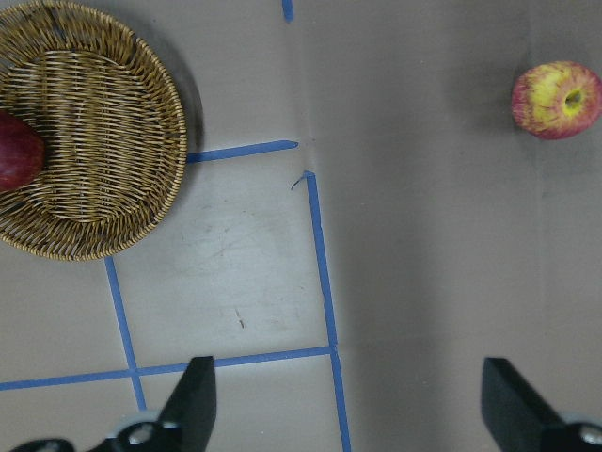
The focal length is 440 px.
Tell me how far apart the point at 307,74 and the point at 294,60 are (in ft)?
0.062

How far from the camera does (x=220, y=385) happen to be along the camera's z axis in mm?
516

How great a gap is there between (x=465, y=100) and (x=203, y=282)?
34.4 cm

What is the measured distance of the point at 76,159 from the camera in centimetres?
46.7

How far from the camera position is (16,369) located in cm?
51.8

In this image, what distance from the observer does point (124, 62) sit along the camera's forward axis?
0.445 meters

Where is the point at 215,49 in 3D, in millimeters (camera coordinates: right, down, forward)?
(-92, -181, 448)

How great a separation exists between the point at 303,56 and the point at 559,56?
0.855ft

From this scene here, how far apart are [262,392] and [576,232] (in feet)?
1.298

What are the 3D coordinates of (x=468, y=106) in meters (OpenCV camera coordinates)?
(0.170, -0.123, 0.451)

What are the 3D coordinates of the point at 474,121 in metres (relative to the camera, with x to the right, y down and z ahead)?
(0.176, -0.108, 0.454)

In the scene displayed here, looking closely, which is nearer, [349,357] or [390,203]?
[390,203]

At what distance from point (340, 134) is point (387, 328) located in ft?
0.735

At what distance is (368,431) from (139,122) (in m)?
0.439

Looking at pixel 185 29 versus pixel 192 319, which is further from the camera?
pixel 192 319

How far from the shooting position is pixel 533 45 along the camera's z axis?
440mm

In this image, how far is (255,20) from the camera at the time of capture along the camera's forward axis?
0.442 metres

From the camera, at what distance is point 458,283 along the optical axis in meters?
0.484

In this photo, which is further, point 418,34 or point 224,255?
point 224,255

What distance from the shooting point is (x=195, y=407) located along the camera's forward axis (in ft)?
0.406

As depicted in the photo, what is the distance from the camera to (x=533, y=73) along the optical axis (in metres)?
0.400
